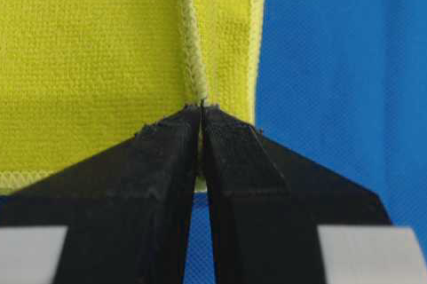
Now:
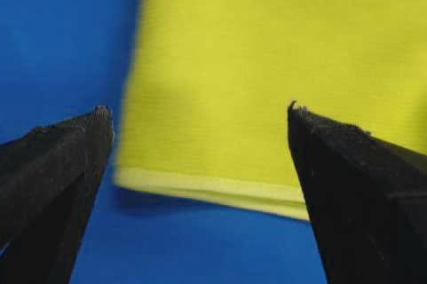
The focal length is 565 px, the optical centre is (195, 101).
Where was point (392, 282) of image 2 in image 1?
on the gripper
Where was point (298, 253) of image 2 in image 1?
hidden
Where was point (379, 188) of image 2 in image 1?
on the gripper
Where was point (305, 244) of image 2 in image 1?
hidden
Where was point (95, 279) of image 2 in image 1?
out of view
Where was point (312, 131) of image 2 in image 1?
on the gripper
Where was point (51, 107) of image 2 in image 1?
out of view
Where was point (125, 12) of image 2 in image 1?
out of view
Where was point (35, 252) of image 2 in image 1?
on the gripper
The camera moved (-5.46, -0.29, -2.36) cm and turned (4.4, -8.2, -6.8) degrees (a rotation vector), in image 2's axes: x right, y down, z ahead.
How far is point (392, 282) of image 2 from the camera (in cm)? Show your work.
Match in image 1: it moves with the camera, so can't triangulate
Estimated depth ≈ 9.6 cm
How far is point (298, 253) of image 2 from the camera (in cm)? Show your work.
Match in image 1: hidden, so can't triangulate
Estimated depth ≈ 21.6 cm
